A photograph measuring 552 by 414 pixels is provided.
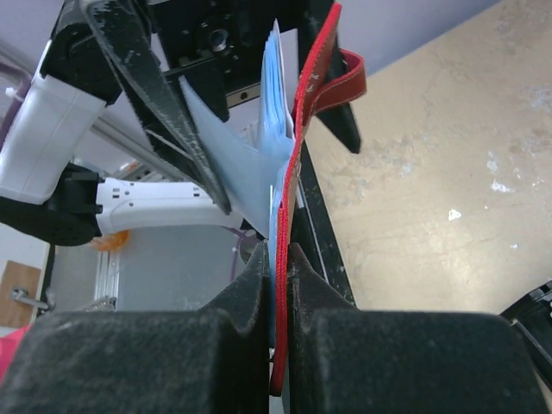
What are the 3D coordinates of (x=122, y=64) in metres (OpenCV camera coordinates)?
(-0.081, -0.074, 0.169)

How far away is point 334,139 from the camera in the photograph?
2.155 feet

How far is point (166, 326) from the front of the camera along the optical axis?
1.32 inches

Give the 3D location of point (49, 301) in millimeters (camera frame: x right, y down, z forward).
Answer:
(-1719, 666, 2478)

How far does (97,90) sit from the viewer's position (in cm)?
28.7

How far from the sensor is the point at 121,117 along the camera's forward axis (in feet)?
2.279

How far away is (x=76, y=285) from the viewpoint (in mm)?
2378

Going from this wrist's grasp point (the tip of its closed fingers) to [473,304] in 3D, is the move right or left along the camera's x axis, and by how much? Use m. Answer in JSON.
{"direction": "right", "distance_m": 0.250}

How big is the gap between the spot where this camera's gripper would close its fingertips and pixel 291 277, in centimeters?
4.8

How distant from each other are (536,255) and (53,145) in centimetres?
56.4

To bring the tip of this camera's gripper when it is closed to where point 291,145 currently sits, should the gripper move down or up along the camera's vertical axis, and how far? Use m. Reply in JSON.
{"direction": "up", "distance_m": 0.040}

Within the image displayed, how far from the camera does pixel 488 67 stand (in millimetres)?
550

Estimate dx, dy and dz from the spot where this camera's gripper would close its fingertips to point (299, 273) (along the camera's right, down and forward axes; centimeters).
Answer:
(0.7, 0.3, -4.6)

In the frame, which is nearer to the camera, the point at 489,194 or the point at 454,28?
the point at 489,194

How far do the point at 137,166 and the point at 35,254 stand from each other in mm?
2355

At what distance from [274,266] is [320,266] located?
0.471 m

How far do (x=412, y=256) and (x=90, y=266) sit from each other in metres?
2.451

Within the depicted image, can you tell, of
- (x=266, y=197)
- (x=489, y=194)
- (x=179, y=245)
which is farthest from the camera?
(x=179, y=245)

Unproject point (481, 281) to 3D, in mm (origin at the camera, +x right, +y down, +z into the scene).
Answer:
(261, 91, 438)

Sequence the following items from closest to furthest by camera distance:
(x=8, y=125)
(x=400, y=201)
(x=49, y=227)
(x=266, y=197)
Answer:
(x=266, y=197) < (x=8, y=125) < (x=49, y=227) < (x=400, y=201)

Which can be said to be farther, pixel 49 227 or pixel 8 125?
pixel 49 227

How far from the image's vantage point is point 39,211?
0.381 metres

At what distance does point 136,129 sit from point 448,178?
618 mm

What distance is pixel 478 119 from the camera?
1.721ft

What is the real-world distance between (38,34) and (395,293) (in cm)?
69.9

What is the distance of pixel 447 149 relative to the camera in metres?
0.532

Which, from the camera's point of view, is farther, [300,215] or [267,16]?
[300,215]
